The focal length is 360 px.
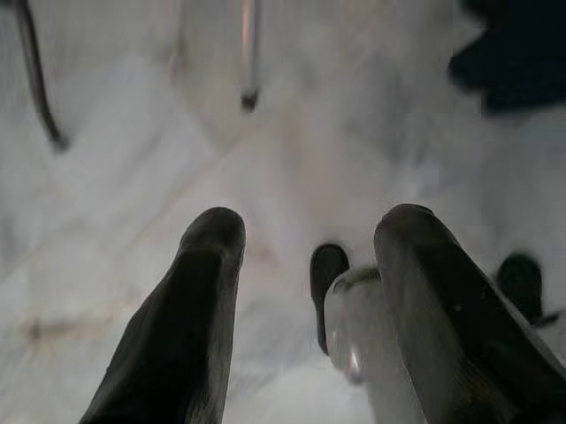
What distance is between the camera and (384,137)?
0.608 metres

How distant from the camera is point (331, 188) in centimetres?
61.3

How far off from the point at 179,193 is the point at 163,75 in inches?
8.28

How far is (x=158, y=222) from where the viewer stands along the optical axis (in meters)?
0.626

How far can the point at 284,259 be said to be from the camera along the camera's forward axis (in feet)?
2.026

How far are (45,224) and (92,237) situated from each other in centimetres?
9.0

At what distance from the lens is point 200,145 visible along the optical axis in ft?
2.033

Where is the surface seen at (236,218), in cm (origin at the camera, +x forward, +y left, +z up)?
(9.9, 1.3, -0.1)

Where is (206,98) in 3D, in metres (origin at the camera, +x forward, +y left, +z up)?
(0.617, 0.133, 0.200)

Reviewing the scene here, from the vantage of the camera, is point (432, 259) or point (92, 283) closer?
point (432, 259)

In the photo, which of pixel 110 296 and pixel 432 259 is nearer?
pixel 432 259

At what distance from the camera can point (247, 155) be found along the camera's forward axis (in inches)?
24.28

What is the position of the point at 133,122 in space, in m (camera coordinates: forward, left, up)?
(0.624, 0.265, 0.161)

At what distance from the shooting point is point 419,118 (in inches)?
23.83

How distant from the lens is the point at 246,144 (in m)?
0.616

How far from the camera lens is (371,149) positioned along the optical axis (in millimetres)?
609

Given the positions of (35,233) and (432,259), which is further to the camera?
(35,233)

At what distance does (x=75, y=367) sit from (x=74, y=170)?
13.96 inches

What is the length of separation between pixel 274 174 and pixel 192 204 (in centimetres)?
15.3

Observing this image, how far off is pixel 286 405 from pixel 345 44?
0.636 meters

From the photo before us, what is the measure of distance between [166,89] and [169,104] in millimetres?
27
